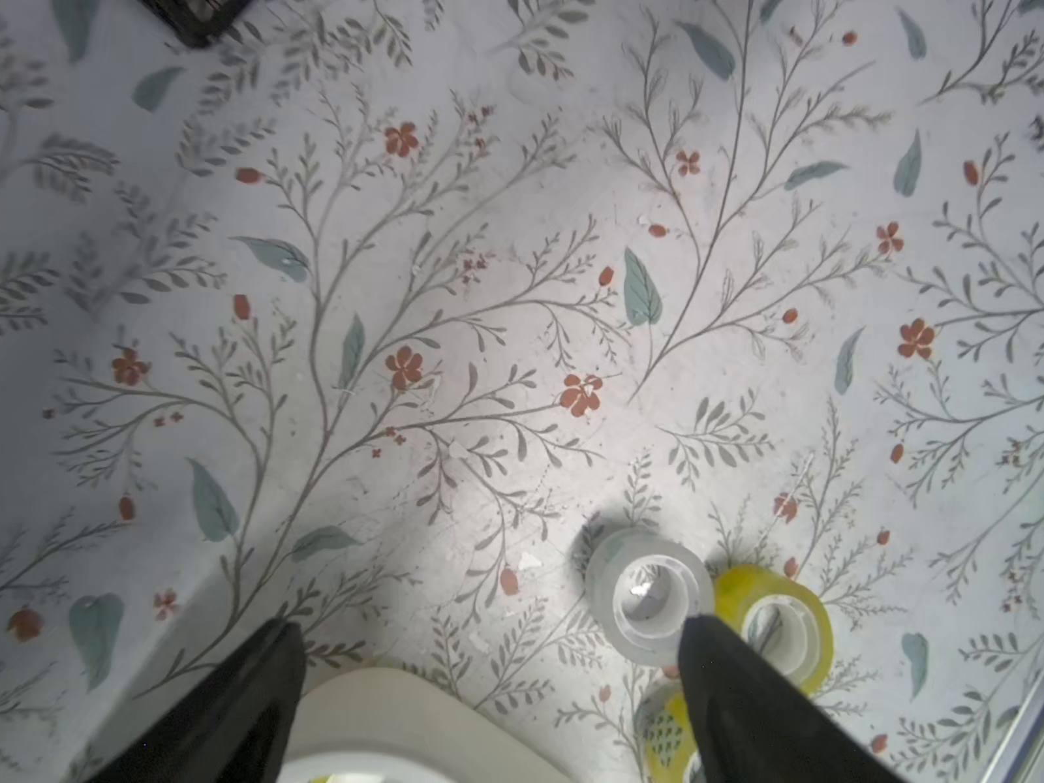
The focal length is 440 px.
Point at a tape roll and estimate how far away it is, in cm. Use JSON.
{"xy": [650, 585], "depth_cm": 18.9}
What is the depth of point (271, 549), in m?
0.17
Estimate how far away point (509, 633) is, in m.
0.18
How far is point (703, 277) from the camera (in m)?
0.20
